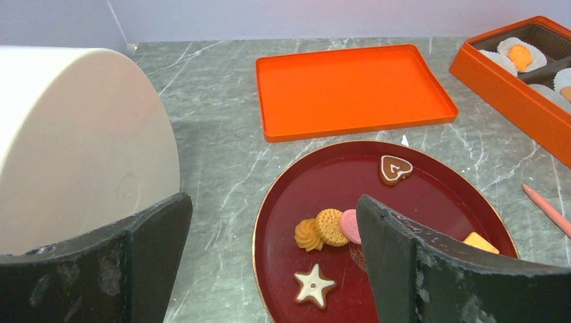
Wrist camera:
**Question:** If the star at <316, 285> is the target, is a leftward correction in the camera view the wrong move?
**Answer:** yes

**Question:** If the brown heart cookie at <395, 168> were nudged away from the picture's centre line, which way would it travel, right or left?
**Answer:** right

